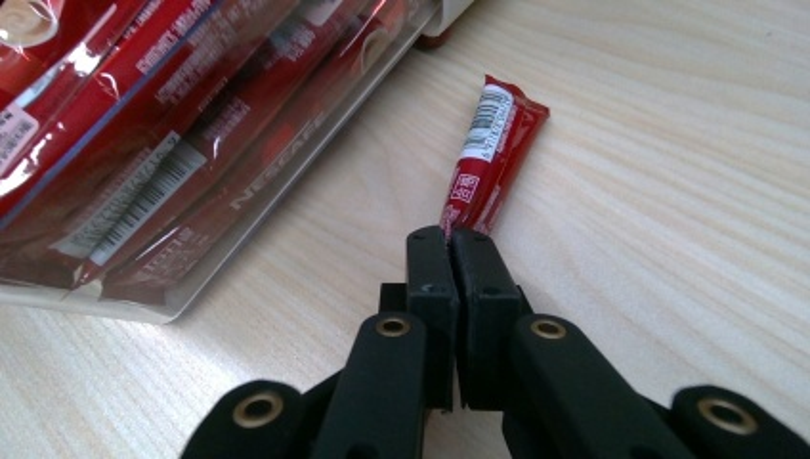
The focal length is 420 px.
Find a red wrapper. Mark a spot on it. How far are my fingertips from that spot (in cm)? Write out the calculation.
Where the fingertips would meet: at (437, 253), depth ≈ 11.2 cm
Red wrapper: at (511, 119), depth ≈ 12.2 cm
Ahead = object depth - fingertip depth = 12.2 - 11.2 = 1.0 cm
Right of the fingertips ≈ 2.2 cm
Down from the fingertips ≈ -3.9 cm
Total distance = √(ahead² + right² + down²) = √(1.0² + 2.2² + (-3.9)²) = 4.6 cm
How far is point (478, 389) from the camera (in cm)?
7.5
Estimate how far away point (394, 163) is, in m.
0.15
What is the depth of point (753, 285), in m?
0.12
